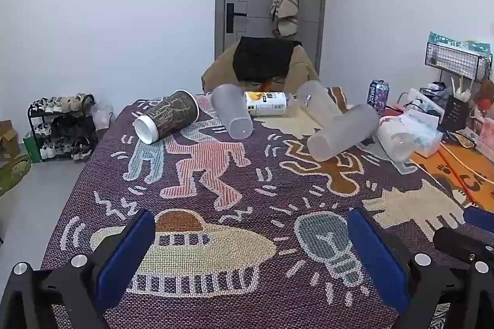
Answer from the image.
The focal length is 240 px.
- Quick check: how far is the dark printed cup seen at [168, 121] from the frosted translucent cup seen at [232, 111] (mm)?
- Around 140 mm, point to point.
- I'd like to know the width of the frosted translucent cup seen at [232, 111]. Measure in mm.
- 70 mm wide.
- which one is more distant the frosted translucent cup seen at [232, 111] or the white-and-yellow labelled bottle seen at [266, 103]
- The white-and-yellow labelled bottle is deeper.
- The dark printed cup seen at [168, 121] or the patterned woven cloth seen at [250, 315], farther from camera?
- The dark printed cup, I'd say.
